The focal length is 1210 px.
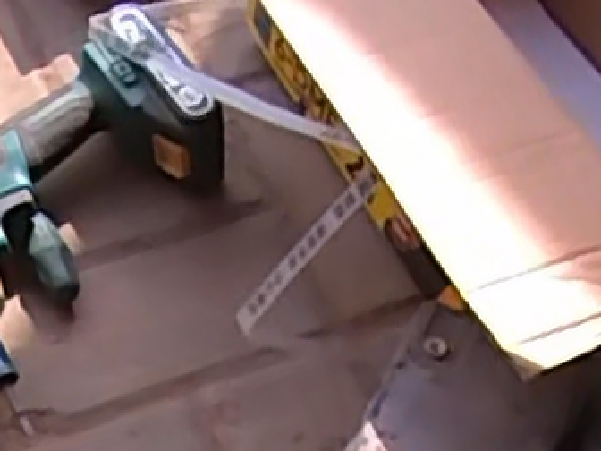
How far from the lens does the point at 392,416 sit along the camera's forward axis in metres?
0.48

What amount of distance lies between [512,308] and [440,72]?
118 mm

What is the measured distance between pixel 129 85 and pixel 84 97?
3.0 cm

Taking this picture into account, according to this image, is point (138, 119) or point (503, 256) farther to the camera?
point (138, 119)

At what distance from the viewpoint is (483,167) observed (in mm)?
496

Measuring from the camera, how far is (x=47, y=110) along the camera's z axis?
2.342ft

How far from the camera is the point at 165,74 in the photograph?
2.268 ft

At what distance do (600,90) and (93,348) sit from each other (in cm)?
36.9

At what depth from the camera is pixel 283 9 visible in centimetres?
53.9

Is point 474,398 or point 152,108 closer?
point 474,398

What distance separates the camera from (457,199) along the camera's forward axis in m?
0.49

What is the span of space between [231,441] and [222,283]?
0.333ft

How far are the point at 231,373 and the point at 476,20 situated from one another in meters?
0.25

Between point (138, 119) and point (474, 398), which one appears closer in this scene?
point (474, 398)

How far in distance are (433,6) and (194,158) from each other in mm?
225

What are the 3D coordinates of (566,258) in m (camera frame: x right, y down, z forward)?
(0.102, 0.013, 0.473)

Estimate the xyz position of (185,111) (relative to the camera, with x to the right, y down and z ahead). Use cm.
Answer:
(-6.8, -6.6, 70.3)

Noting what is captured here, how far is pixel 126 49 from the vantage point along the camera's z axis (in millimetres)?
719

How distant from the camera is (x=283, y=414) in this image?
26.18 inches

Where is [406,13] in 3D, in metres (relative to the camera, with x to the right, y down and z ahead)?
(0.047, -0.094, 0.541)

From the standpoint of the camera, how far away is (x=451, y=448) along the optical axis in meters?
0.47
